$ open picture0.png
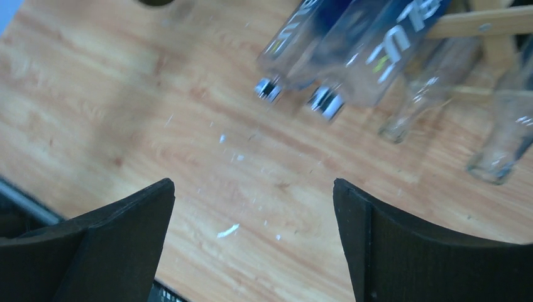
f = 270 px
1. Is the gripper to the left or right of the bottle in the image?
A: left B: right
A
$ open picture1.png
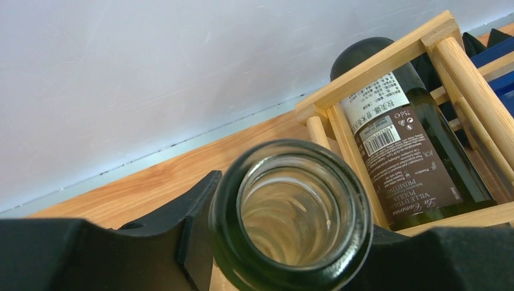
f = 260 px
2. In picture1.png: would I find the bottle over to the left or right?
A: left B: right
B
